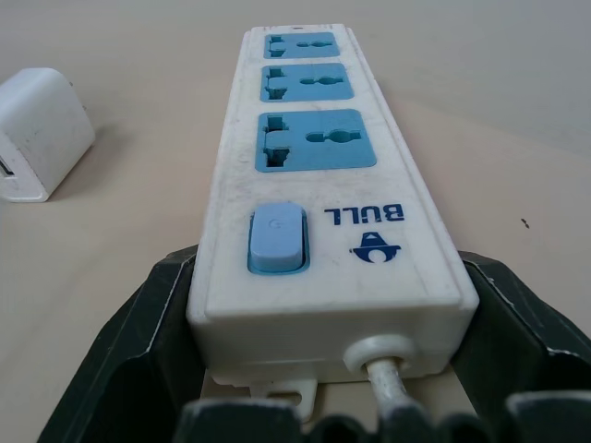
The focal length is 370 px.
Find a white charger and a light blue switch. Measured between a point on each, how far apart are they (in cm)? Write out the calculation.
White charger: pixel (46, 128), depth ≈ 13.7 cm
Light blue switch: pixel (278, 221), depth ≈ 7.6 cm
Offset across the image ≈ 9.7 cm
Depth offset = 13.7 − 7.6 = 6.1 cm
Straight-line distance = √(offset across the image² + depth offset²) = √(9.7² + 6.1²) = 11.5 cm
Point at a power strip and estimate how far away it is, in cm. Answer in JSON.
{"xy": [329, 268], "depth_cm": 7.1}
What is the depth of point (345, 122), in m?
0.112
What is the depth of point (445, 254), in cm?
7.3
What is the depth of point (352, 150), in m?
0.100
